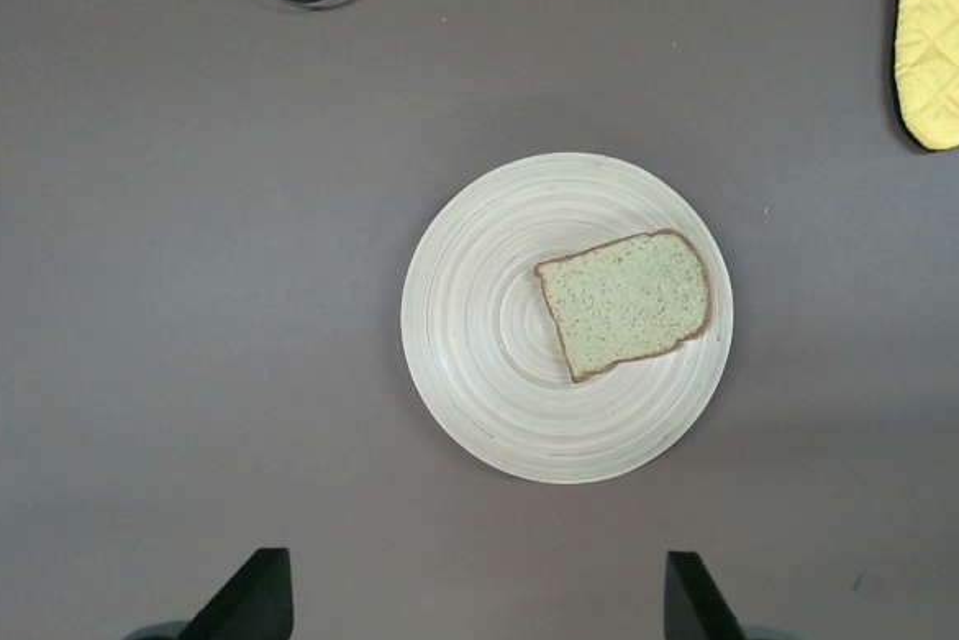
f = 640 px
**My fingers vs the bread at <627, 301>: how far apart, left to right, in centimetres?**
10.8 cm right, roughly.

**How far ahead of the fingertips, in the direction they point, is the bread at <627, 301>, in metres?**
Approx. 0.422 m.

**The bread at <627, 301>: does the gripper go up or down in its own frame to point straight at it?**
Move the gripper up.

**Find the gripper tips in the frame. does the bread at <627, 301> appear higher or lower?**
In the frame, the bread at <627, 301> appears higher than the gripper tips.

